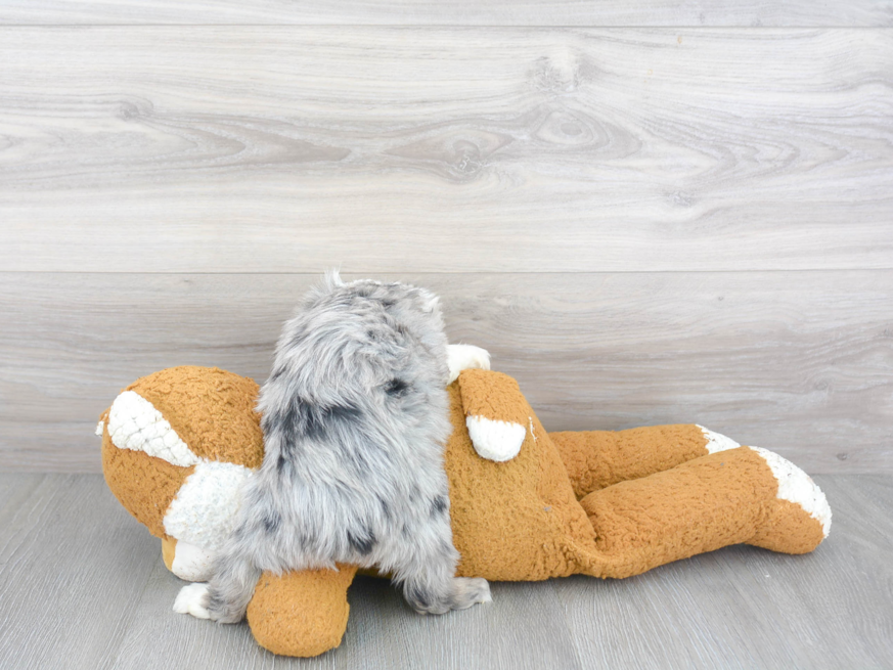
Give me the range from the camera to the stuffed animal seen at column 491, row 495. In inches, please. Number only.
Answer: 32.0
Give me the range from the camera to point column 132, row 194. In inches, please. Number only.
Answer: 37.1
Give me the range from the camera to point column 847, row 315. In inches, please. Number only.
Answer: 38.5
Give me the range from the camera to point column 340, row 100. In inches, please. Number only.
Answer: 36.2
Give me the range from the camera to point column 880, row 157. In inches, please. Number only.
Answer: 36.9
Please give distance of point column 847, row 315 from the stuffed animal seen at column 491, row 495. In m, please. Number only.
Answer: 0.457
